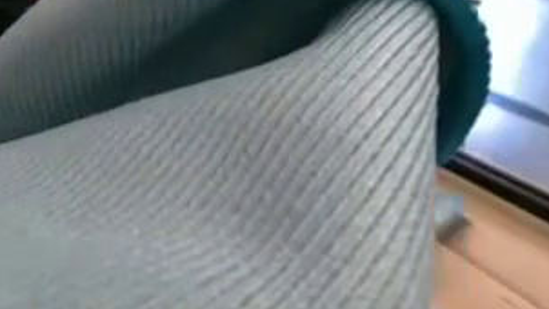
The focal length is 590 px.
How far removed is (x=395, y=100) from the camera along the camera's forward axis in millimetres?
74

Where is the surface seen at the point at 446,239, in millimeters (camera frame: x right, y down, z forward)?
(170, 86, 628)

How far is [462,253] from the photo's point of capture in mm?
608

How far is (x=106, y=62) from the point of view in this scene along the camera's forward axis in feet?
0.29

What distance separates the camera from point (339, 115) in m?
0.07

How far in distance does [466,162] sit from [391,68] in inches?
26.09

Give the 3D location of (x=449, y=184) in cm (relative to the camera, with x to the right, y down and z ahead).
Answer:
(19.3, 3.4, 69.9)

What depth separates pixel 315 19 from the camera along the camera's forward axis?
0.284 feet

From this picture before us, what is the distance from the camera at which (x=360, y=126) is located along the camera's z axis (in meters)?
0.07

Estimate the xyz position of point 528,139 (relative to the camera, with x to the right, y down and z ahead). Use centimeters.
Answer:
(88.9, -5.3, 225.3)

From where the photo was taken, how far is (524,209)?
0.65 meters

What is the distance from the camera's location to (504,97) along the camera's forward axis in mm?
2507

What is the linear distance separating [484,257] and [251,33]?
0.56 meters

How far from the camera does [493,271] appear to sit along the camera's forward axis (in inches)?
22.97
